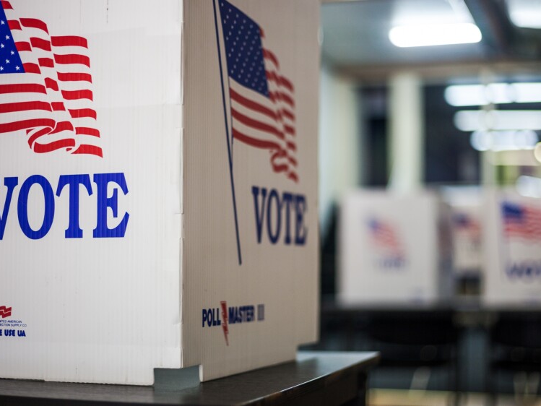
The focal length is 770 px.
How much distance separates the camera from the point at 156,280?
1074mm

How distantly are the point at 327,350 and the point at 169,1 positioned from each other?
6.31 m

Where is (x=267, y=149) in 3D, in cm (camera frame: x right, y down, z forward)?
(-1, -10, 142)

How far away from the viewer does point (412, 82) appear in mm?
9472

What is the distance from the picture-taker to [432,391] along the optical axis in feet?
21.9

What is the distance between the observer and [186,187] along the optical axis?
3.58ft

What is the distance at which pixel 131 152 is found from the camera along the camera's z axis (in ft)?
3.63

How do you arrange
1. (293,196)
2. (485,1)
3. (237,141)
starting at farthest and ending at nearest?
1. (485,1)
2. (293,196)
3. (237,141)

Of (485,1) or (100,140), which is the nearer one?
(100,140)

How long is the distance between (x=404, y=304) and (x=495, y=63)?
16.3 ft

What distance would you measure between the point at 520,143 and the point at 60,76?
8.72 m

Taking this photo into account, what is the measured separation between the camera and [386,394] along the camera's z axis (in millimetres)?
6400

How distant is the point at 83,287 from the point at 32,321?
10 centimetres

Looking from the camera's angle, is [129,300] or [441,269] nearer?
[129,300]

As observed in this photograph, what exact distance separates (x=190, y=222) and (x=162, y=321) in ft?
0.47

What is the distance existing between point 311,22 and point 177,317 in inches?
33.7

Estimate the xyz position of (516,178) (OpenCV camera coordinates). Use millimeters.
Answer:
(2937, -298, 9206)

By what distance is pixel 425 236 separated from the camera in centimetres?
508

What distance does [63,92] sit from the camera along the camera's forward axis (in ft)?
3.81

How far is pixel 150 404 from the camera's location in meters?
0.93

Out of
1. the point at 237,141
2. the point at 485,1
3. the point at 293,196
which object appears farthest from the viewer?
the point at 485,1

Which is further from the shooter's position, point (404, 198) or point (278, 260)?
point (404, 198)

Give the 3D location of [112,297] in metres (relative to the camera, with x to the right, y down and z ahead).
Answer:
(-0.23, 0.14, 1.11)
